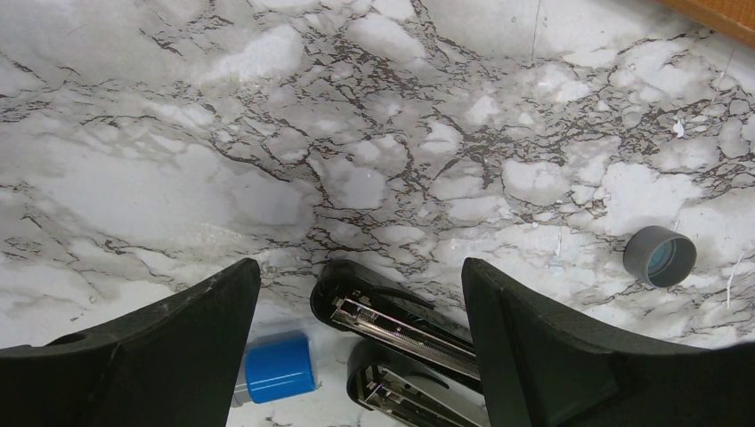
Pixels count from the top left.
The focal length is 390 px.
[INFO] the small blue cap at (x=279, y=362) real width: 32 mm
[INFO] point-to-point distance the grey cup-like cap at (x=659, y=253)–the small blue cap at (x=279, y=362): 222 mm
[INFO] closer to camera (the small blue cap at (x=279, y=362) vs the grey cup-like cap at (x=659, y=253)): the small blue cap
